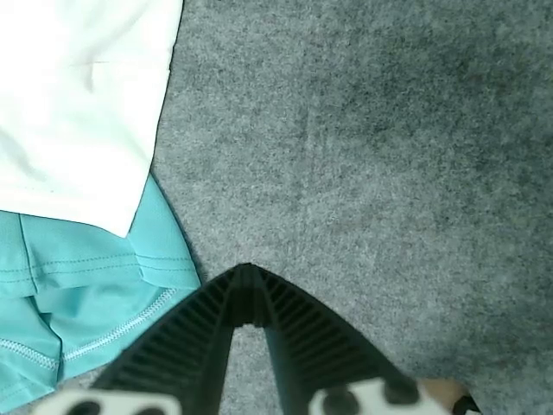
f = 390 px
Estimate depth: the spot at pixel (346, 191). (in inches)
9.0in
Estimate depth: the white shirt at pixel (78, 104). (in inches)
8.5in
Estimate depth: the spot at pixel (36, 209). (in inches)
8.8in
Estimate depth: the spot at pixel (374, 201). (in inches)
9.0in
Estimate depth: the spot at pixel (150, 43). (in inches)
8.4in
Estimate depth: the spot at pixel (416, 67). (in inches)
8.3in
